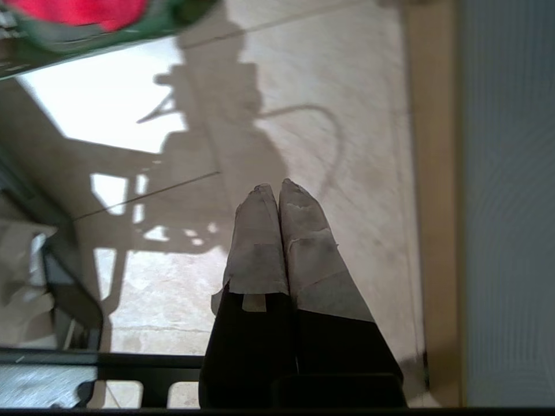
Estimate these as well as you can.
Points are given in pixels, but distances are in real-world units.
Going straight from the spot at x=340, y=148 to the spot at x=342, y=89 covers 10.5 centimeters.
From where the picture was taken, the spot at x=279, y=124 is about 68.3 centimeters away.
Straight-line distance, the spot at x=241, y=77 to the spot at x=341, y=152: 23.1 centimeters.
